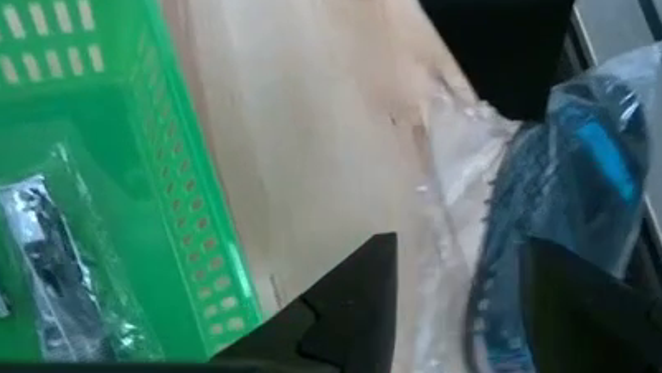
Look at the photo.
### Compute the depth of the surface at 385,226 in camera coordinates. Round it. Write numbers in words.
Twenty-five centimetres.

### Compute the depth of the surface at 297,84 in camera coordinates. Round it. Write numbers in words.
Twenty-five centimetres.

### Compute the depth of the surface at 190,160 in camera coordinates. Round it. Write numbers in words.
Eighteen centimetres.

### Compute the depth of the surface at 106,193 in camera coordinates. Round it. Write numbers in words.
Twenty-two centimetres.

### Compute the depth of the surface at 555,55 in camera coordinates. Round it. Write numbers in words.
Ten centimetres.

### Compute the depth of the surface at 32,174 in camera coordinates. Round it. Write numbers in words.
Twenty-one centimetres.

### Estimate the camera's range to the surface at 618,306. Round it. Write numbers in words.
Seven centimetres.

